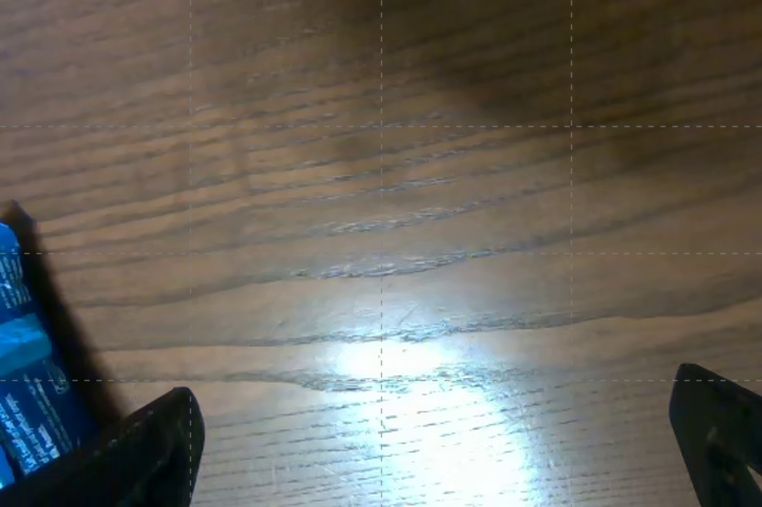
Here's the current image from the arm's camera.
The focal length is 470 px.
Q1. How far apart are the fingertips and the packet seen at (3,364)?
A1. Roughly 0.169 m.

